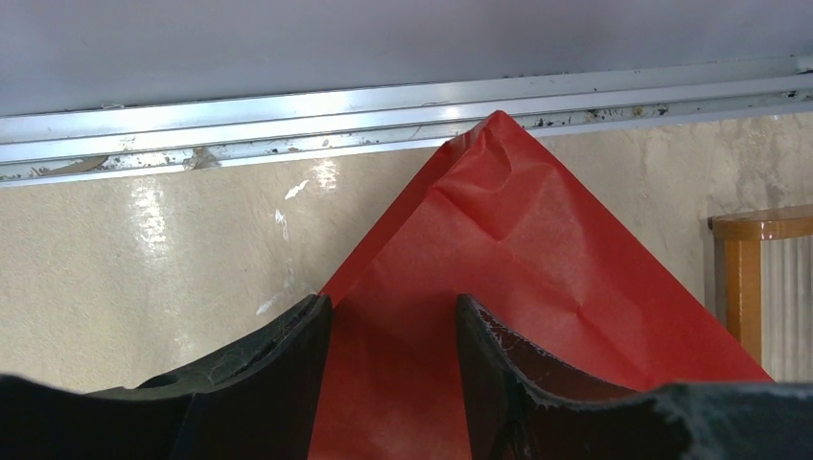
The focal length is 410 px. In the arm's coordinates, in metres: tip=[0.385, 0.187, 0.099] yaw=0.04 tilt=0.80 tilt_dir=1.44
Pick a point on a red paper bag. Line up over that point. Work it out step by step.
Red paper bag: pixel (495, 230)
Going straight down, the gripper lands at: (388, 295)
Offset right in the picture ~ 0.043 m
Offset up in the picture ~ 0.024 m
Picture right, in the arm's axes = (cos(yaw), sin(yaw)) = (cos(0.04), sin(0.04)) = (0.999, 0.040)
Picture up, in the arm's axes = (-sin(yaw), cos(yaw)) = (-0.040, 0.999)
Move = offset right * picture right + offset up * picture up = 0.043 * (0.999, 0.040) + 0.024 * (-0.040, 0.999) = (0.042, 0.026) m
Target = tip + move = (0.385, 0.187) + (0.042, 0.026) = (0.427, 0.213) m
Length of the move = sqrt(0.042**2 + 0.026**2) = 0.049 m
Lined up before the move (within 0.02 m)? 0.049 >= 0.02, so no
